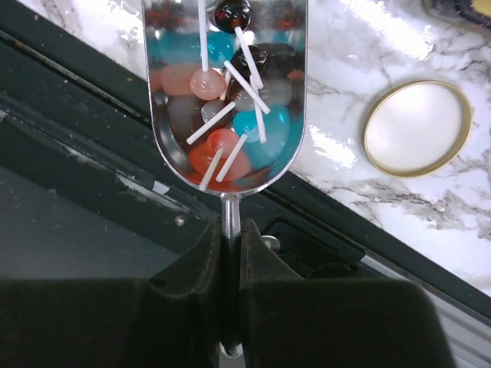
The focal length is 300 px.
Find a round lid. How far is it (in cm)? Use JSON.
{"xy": [416, 129], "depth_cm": 25.9}
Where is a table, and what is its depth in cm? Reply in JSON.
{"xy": [368, 46], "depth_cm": 23.0}
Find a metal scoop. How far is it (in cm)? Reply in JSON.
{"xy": [165, 115], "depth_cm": 11.7}
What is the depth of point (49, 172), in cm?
30.7
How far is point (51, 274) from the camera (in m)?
0.384
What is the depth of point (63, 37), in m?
0.245
